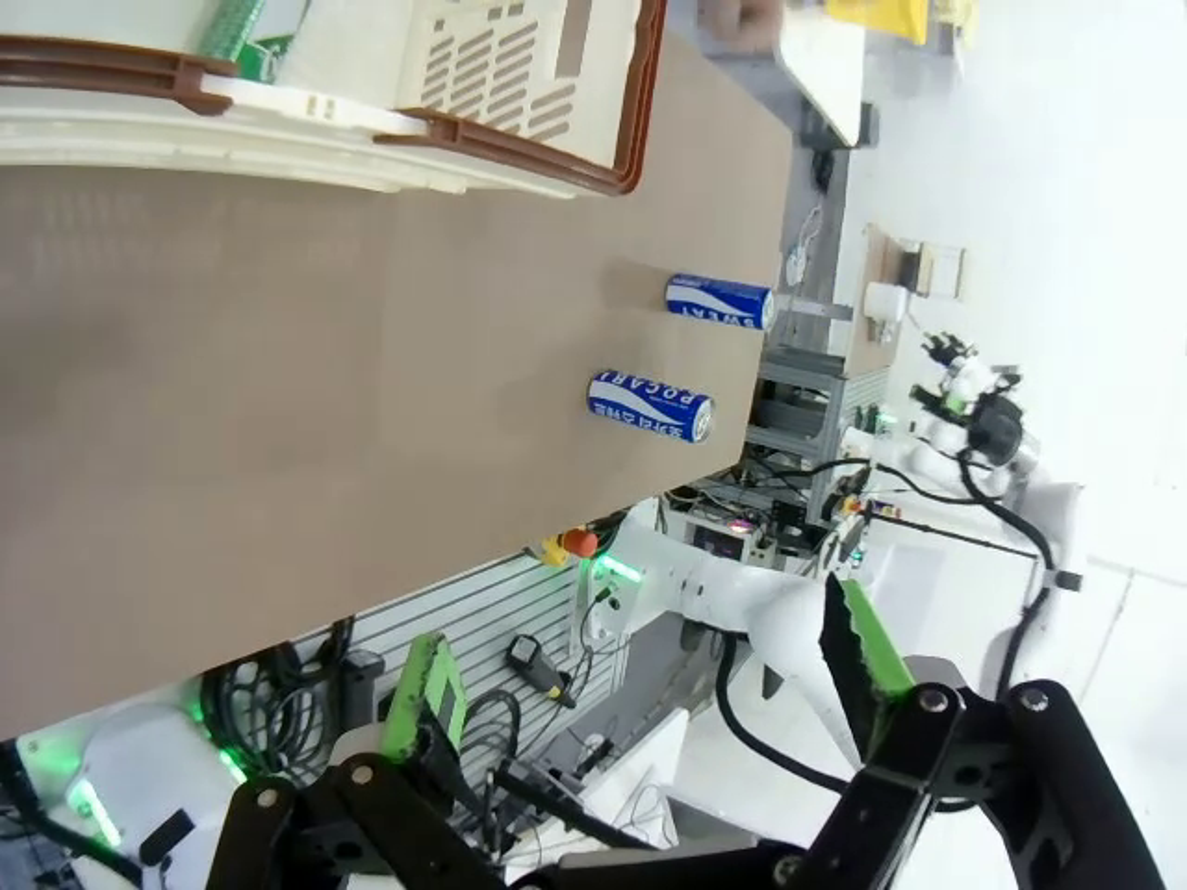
Physically, the can at x=664, y=408 is about 5 inches in length.
In reality, the can at x=664, y=408 is 2 inches wide.
Depth-wise, of the basket at x=364, y=130 and the can at x=664, y=408, the nearer is the basket.
